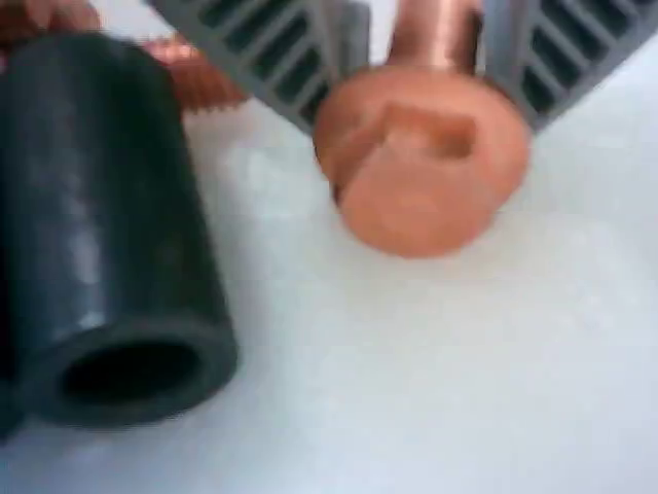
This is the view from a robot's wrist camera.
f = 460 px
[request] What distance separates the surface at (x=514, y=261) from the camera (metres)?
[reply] 0.123m
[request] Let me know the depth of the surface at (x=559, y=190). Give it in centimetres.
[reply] 11.4cm
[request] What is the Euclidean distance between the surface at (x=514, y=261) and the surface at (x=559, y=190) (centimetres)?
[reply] 2.1cm
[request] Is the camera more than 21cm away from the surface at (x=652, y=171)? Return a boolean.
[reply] false
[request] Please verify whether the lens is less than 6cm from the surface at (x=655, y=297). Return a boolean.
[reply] false
